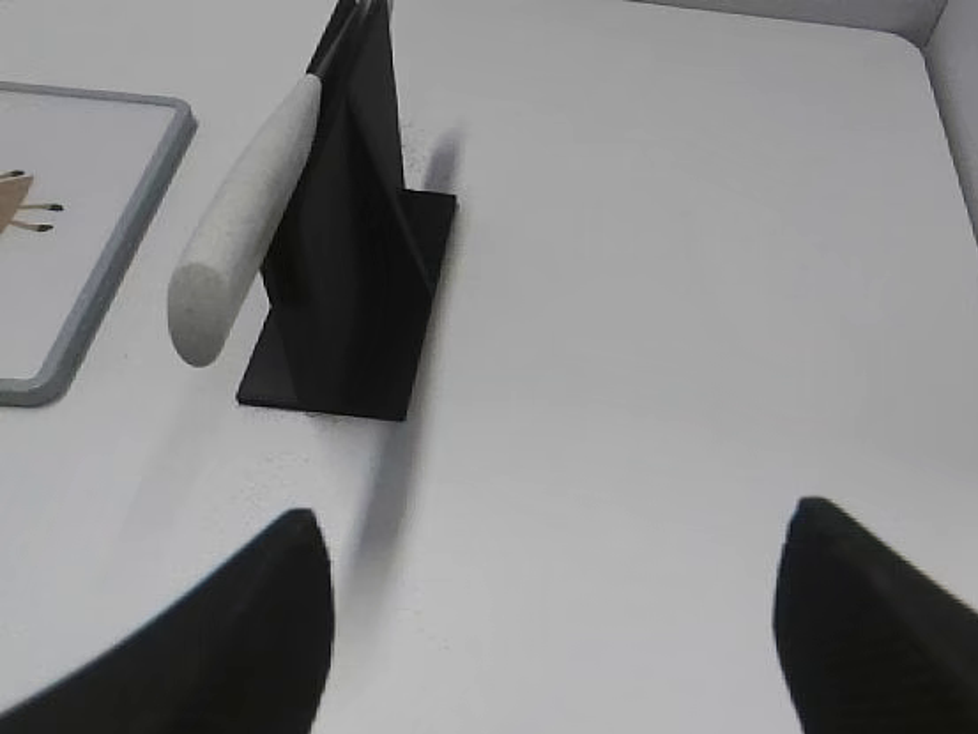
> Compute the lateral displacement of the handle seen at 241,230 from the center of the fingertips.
0.096 m left
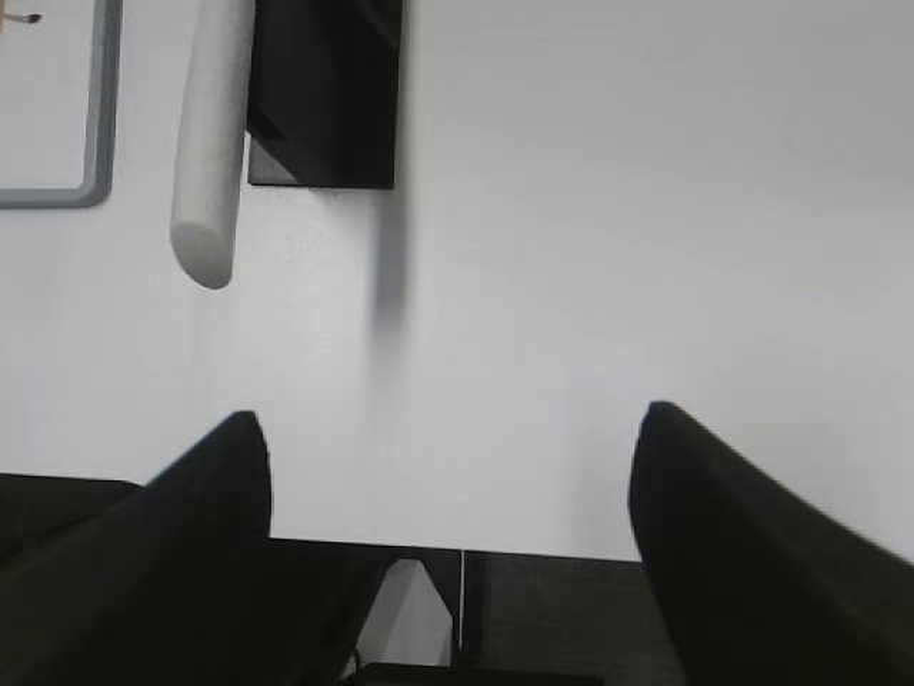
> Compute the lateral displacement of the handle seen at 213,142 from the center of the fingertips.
0.076 m left
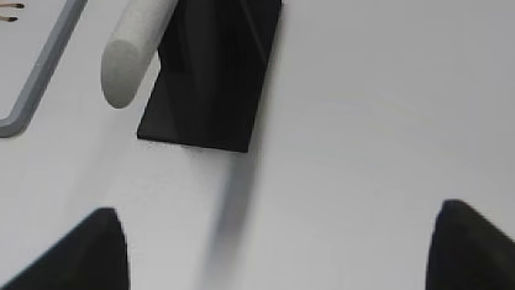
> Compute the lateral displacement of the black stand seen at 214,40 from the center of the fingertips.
0.039 m left
